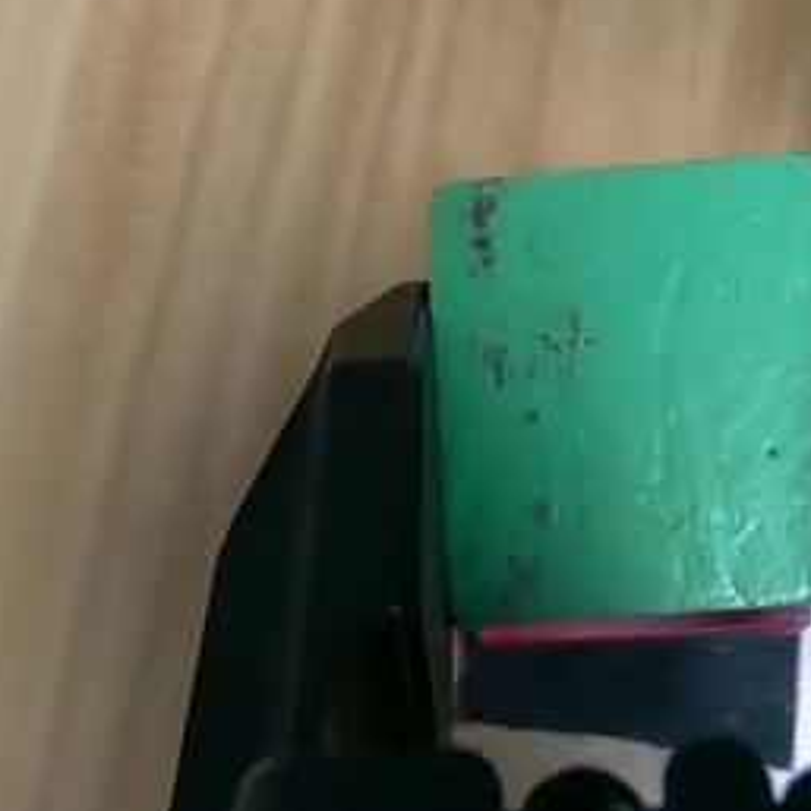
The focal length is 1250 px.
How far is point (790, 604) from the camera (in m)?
0.111
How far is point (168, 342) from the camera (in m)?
0.202
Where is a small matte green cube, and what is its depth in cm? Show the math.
Location: (667, 443)
Edges: (645, 169), (680, 610)
Size in pixels = sqrt((680 - 645)**2 + (610 - 169)**2) = 442 px
Physical size ~ 4.2 cm
Distance from the camera = focal length * physical size / size in pixels = 1250 * 4.2 / 442 = 11.9 cm
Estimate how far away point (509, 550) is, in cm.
11.3
